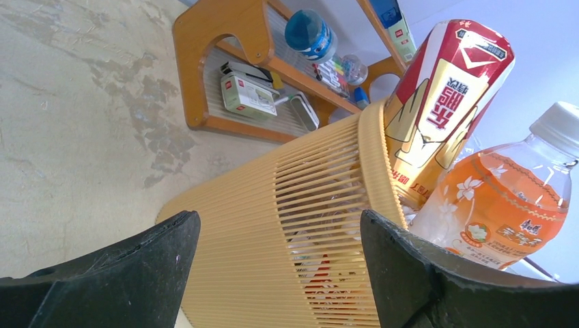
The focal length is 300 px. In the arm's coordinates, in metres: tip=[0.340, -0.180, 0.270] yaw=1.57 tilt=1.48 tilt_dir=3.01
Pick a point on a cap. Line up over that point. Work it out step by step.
Cap: at (556, 126)
Spot straight below the gripper: (55, 277)
Gap right in the image ≈ 0.059 m
Gap up in the image ≈ 0.037 m
Image right, in the arm's axes = (cos(yaw), sin(yaw)) = (cos(1.57), sin(1.57)) = (0.001, 1.000)
Image up, in the arm's axes = (-sin(yaw), cos(yaw)) = (-1.000, 0.001)
Move = gap right × image right + gap up × image up = 0.059 × (0.001, 1.000) + 0.037 × (-1.000, 0.001) = (-0.037, 0.059) m
Goal = tip + move = (0.340, -0.180) + (-0.037, 0.059) = (0.303, -0.121) m
Distance to move = √((-0.037)² + 0.059²) = 0.070 m
Lined up already (within 0.02 m)? 0.070 ≥ 0.02, so no
